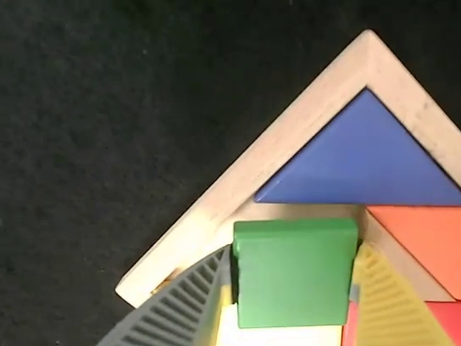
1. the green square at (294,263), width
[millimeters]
34mm.
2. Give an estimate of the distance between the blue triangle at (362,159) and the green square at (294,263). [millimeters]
37mm.
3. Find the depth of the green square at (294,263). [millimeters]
114mm.
